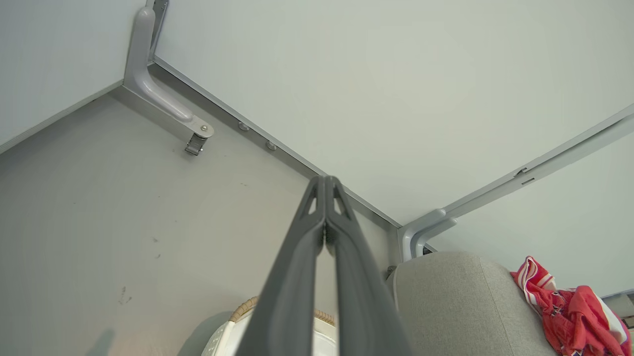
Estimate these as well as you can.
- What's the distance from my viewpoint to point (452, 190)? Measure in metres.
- Maybe 0.718 m.
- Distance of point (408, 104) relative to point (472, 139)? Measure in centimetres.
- It comes to 19.4 cm.
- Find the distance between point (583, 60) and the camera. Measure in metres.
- Approximately 0.452 m.
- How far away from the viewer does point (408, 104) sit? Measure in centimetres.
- 56.6 cm, roughly.
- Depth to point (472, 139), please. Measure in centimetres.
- That's 60.3 cm.
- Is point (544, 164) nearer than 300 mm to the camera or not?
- No.
